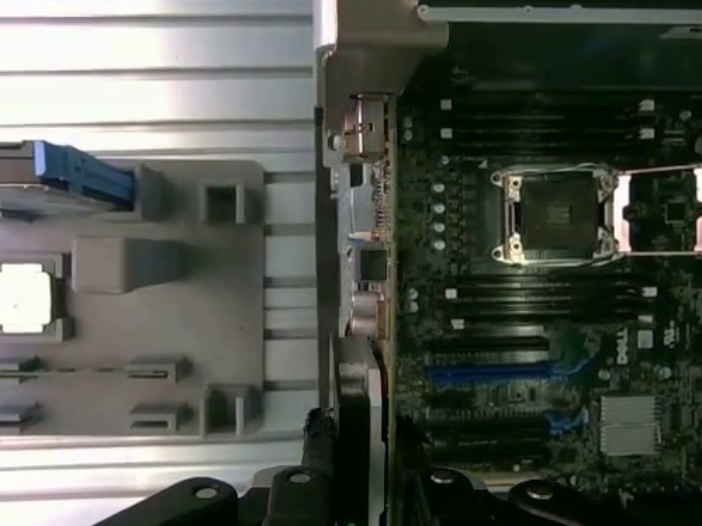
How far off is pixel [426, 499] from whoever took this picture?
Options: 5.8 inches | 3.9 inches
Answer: 3.9 inches
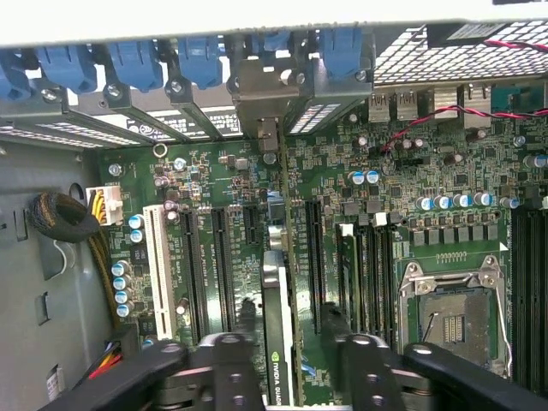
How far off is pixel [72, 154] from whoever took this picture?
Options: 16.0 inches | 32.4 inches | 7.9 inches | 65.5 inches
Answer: 7.9 inches
